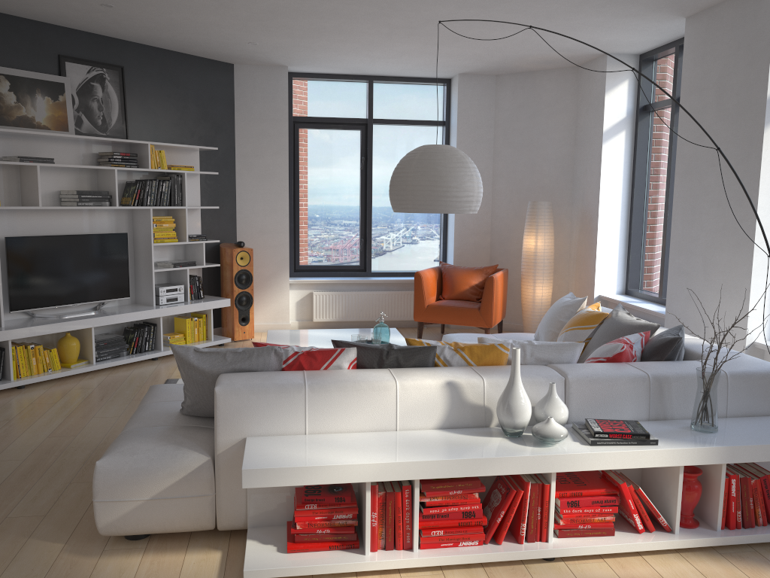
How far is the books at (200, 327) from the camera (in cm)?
695.8
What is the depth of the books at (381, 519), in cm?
288.3
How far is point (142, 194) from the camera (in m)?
6.251
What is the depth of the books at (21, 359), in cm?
546.8
